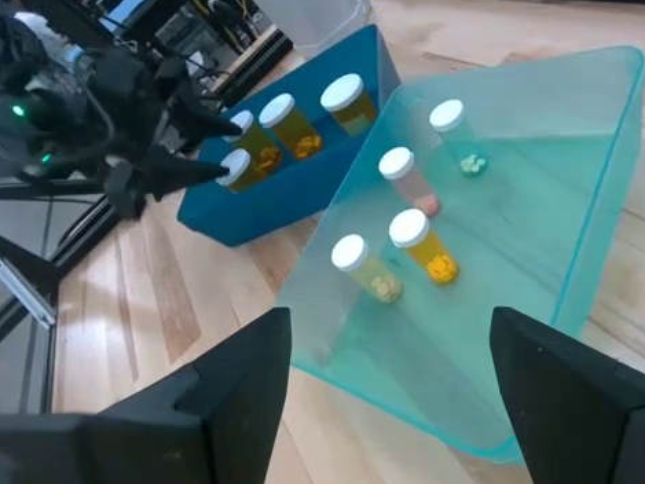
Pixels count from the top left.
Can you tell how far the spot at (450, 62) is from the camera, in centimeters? Close to 47.4 cm.
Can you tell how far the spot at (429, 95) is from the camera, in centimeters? Close to 36.4 cm.
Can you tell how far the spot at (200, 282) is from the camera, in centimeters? Close to 52.7 cm.
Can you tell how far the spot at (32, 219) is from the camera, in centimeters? Close to 78.0 cm.
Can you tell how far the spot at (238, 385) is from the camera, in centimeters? Close to 7.3 cm.
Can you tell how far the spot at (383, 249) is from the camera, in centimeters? Close to 37.8 cm.
